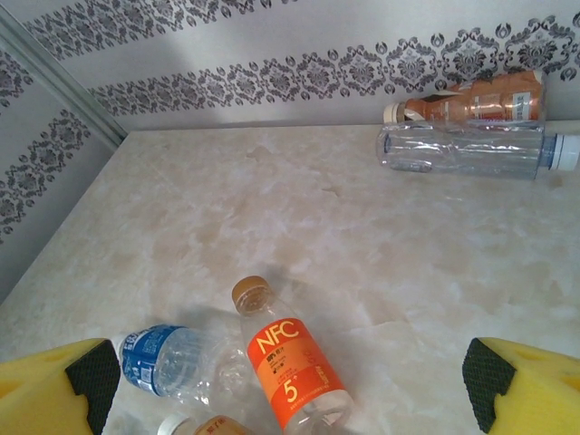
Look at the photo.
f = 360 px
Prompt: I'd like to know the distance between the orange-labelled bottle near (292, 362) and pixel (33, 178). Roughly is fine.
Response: about 25 inches

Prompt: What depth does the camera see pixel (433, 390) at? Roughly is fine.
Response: about 11 inches

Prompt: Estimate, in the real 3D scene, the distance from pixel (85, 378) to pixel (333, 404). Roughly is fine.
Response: about 9 inches

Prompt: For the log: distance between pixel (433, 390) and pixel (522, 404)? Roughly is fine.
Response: about 10 inches

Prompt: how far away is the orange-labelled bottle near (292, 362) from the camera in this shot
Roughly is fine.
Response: about 11 inches

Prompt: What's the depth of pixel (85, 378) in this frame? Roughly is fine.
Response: about 3 inches

